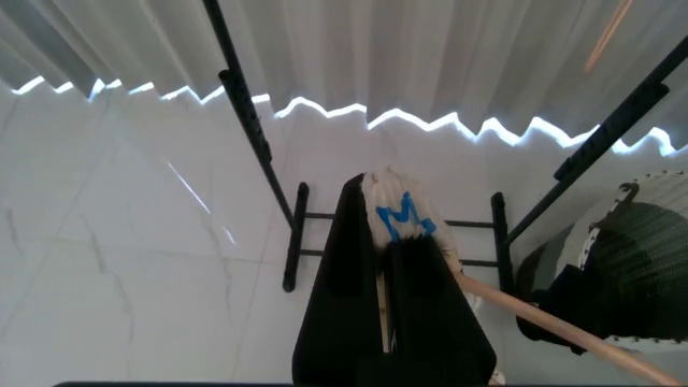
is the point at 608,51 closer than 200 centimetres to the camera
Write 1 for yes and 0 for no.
1

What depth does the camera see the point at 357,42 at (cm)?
Roughly 113.7 centimetres

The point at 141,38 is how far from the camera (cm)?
Roughly 121.3 centimetres

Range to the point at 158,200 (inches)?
Roughly 52.0 inches

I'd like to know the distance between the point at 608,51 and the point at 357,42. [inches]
Roughly 30.2 inches

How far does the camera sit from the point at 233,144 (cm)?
Roughly 142.7 centimetres

